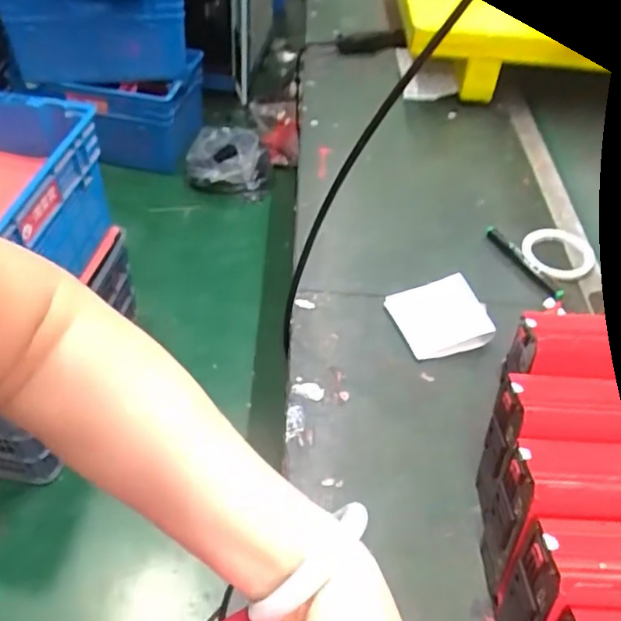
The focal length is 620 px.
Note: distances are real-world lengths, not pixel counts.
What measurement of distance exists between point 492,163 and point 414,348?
44.6 centimetres

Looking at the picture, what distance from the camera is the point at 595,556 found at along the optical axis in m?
0.445

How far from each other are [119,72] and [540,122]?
4.131ft

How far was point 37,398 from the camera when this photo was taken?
0.293 meters

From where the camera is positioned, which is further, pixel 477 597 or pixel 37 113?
pixel 37 113

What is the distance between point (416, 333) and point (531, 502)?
11.98 inches

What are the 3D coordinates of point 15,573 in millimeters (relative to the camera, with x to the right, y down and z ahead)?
(-608, 544, 1284)

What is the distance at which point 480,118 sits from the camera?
3.594ft

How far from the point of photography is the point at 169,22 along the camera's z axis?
5.357 ft

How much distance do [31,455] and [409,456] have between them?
3.102ft

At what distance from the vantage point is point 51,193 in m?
1.106

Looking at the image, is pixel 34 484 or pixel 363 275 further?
pixel 34 484

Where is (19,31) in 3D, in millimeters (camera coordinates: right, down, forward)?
(-764, -733, 1633)

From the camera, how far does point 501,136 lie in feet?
3.500

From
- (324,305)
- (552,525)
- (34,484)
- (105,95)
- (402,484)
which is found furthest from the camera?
(105,95)

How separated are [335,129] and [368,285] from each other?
1.286ft

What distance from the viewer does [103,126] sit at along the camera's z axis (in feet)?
6.233

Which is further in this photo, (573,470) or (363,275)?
(363,275)

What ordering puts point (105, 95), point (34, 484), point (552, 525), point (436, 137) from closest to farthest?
1. point (552, 525)
2. point (436, 137)
3. point (34, 484)
4. point (105, 95)

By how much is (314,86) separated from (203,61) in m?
0.920

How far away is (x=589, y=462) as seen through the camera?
510 mm

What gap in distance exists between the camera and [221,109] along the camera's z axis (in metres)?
2.187

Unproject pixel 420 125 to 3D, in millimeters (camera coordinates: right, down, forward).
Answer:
(192, -323, 1089)
